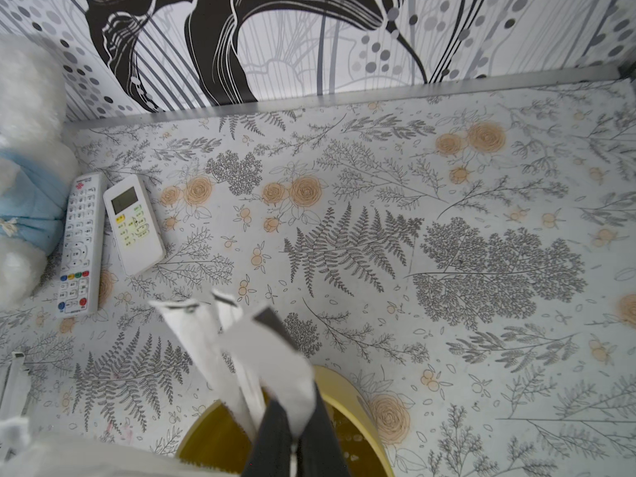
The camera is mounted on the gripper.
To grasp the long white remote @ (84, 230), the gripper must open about 2.0 in.
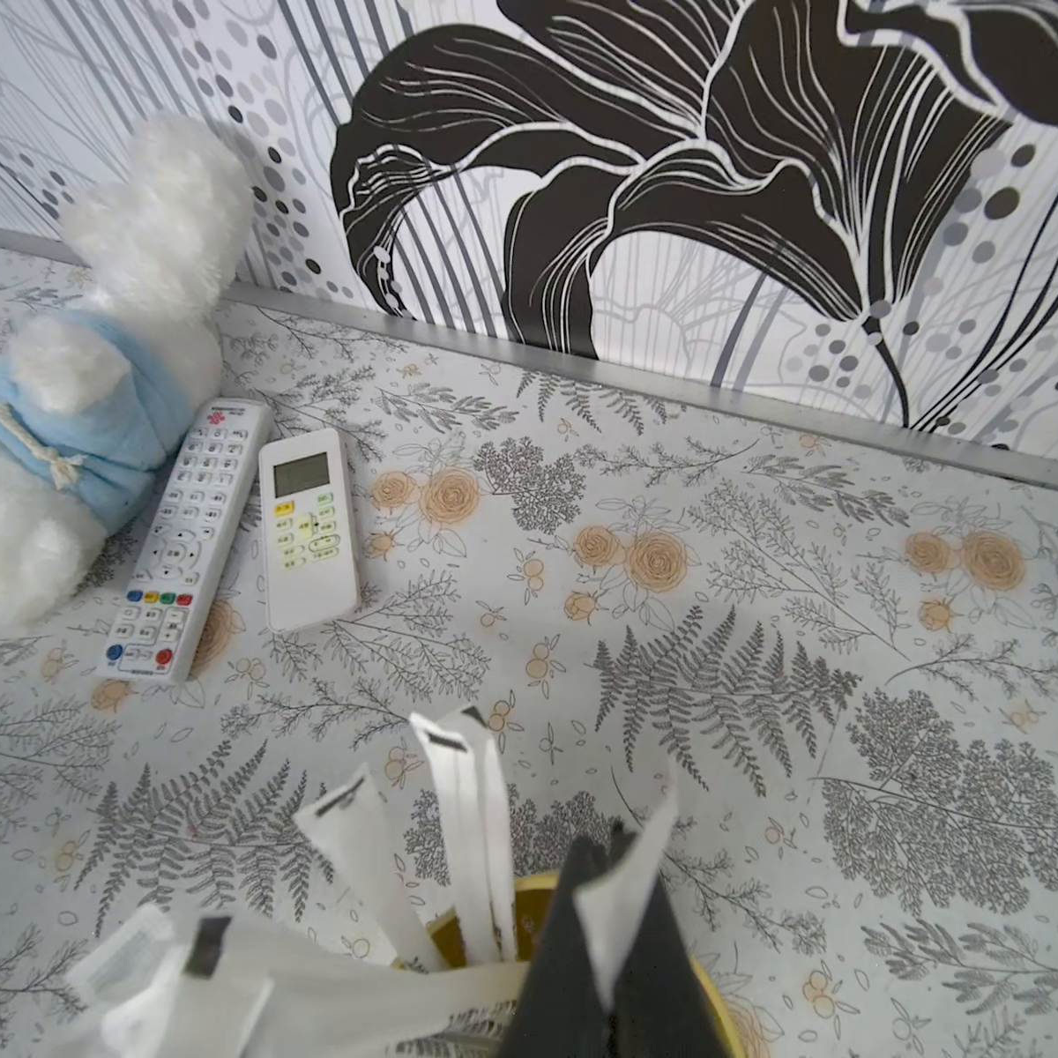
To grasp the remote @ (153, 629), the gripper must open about 2.1 in.
